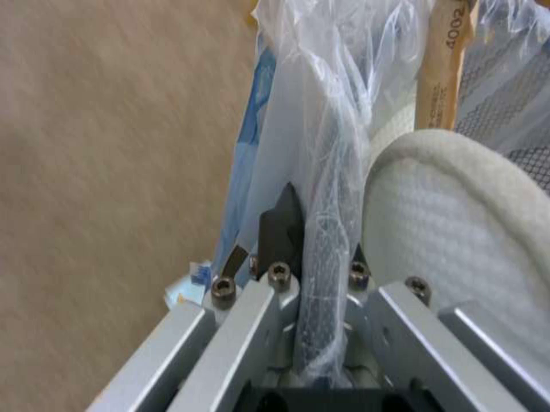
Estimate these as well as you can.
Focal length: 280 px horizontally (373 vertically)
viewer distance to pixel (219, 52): 599 millimetres.
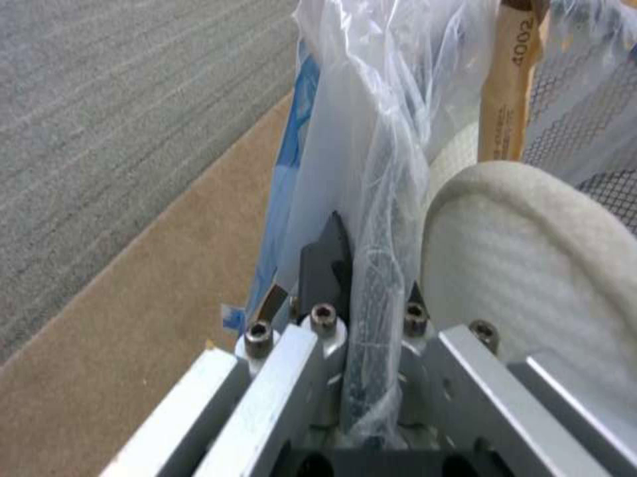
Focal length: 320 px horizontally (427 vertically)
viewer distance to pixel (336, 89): 122 millimetres.
